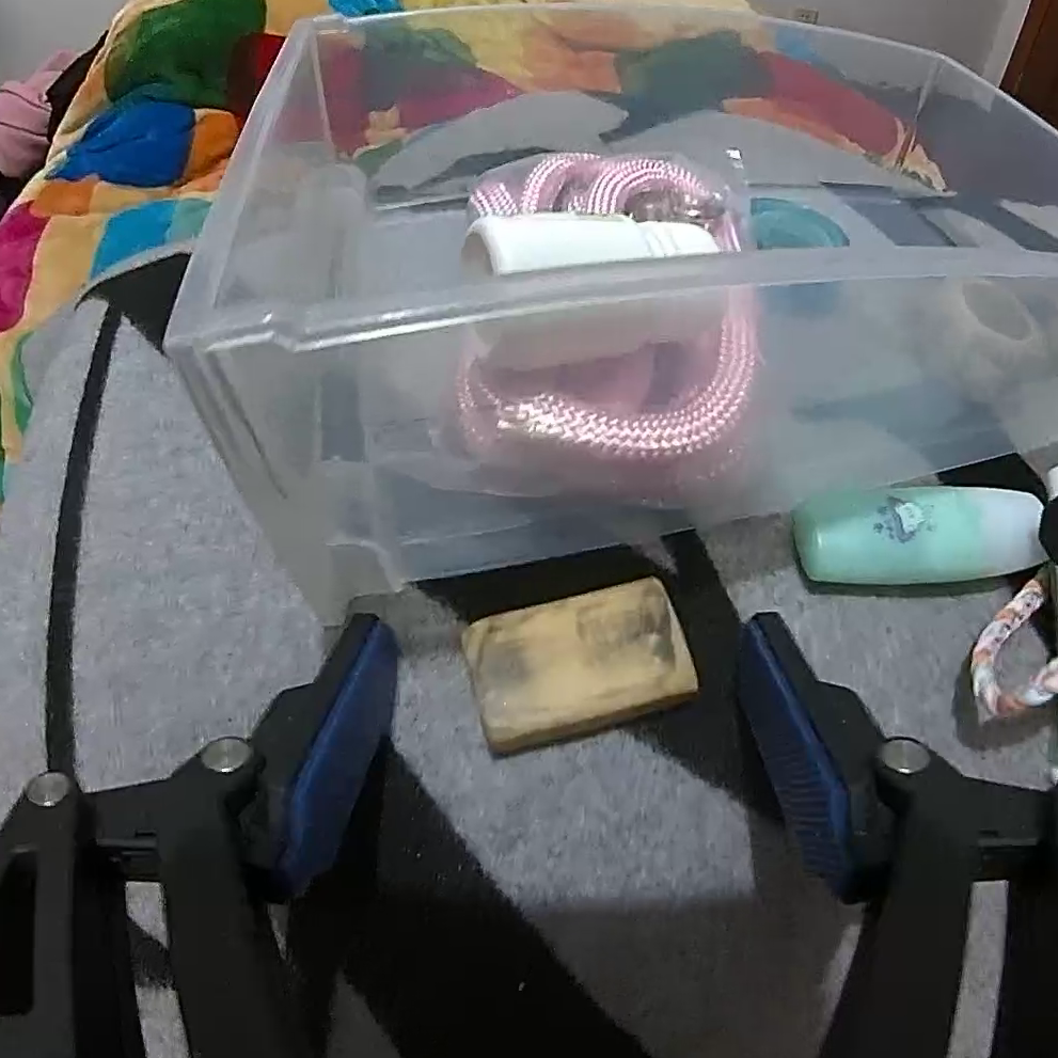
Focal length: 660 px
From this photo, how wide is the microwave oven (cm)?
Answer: not in this picture
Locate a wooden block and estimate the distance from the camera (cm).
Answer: [580, 678], 11.0 cm
